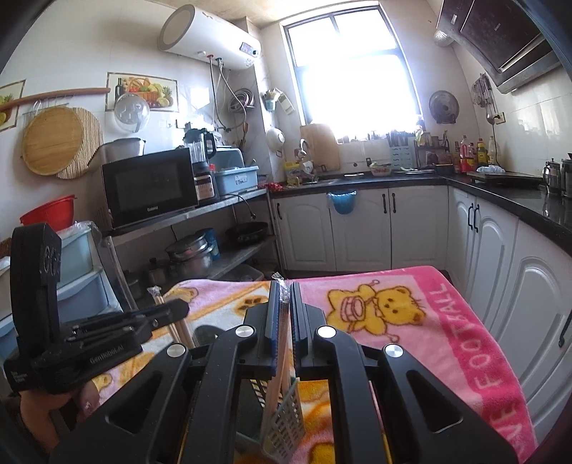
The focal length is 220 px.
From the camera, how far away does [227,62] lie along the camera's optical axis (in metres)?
1.381

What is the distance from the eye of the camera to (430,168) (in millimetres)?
1363

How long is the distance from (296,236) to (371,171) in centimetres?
81.1

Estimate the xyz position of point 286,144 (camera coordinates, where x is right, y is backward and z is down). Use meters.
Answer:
(0.022, -1.991, -0.874)

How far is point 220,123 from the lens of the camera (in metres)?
1.639

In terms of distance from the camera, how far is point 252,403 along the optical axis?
195 millimetres

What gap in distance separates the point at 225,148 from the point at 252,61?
948mm

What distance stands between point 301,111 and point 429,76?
1.310 m

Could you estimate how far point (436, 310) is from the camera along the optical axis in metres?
0.343

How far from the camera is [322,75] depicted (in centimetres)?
173.5

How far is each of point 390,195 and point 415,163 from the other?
61.3 centimetres

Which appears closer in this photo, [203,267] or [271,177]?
[203,267]

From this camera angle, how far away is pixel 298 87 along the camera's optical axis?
1.870 m

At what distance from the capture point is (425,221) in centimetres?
119.0

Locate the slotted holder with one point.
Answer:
(286,424)

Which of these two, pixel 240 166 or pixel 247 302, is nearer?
pixel 247 302

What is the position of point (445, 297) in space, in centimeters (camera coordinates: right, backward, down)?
(35.5, -37.1, 13.7)

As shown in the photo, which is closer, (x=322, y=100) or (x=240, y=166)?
(x=240, y=166)

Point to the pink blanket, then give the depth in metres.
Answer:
[410, 321], 0.344 metres
